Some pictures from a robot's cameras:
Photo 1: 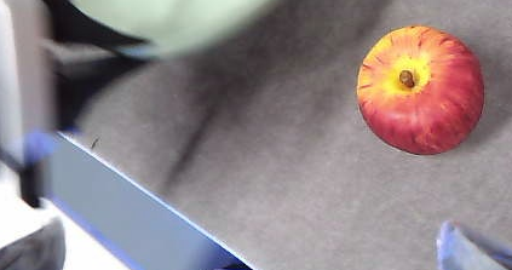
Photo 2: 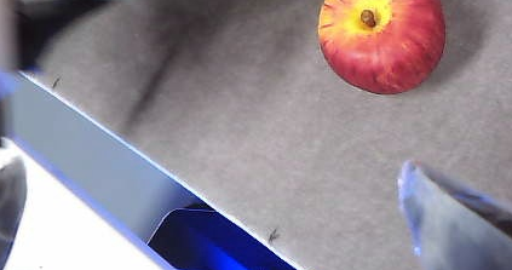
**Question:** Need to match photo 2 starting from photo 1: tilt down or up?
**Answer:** Down

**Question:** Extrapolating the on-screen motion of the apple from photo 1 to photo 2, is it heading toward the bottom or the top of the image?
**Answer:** The top

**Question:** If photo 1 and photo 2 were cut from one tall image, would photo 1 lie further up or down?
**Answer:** Up

